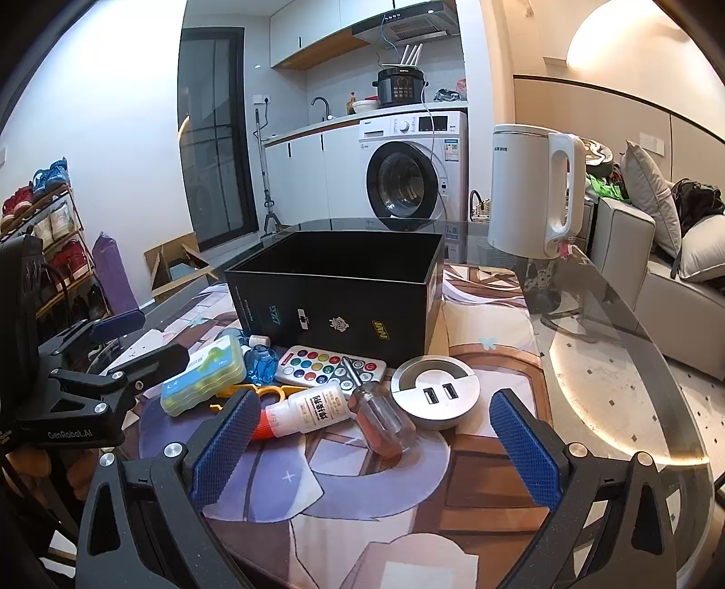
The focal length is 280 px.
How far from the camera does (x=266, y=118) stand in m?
1.877

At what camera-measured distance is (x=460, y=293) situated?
1.013 feet

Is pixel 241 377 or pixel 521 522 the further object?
pixel 241 377

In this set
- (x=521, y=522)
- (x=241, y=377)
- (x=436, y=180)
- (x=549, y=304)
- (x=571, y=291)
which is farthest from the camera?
(x=436, y=180)

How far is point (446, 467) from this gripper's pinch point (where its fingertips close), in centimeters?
6.5

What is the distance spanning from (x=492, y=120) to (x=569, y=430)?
4.221 feet

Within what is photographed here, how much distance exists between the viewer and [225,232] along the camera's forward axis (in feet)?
6.766

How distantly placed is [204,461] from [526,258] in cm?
48.5

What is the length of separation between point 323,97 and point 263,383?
2.683 m

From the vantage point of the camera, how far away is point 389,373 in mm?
209

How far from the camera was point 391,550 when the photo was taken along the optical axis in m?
0.098

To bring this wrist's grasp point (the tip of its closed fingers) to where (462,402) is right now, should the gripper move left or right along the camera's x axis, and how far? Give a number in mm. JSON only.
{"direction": "right", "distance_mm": 51}

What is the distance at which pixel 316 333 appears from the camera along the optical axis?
22.0cm

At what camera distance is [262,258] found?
0.262 meters

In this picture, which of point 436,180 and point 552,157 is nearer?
point 552,157

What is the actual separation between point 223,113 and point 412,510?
2.634 metres

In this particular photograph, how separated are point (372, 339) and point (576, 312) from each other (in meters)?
0.248

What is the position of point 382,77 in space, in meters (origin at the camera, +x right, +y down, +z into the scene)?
(0.033, -1.335, 1.144)

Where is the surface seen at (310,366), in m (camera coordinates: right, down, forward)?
(-0.051, 0.041, 0.211)

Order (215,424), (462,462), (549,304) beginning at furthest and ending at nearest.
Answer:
(549,304) → (462,462) → (215,424)

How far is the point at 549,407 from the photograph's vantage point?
0.162m

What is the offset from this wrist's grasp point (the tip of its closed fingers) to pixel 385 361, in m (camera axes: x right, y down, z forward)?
(0.006, 0.000, 0.082)

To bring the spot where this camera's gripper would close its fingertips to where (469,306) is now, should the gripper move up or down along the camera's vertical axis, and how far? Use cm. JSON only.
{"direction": "up", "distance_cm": 4.5}

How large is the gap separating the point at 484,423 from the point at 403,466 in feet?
0.197

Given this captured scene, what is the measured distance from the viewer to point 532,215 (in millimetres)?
377

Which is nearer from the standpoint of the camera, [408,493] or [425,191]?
[408,493]

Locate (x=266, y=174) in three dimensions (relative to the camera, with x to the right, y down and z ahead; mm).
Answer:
(-966, -1229, 2095)
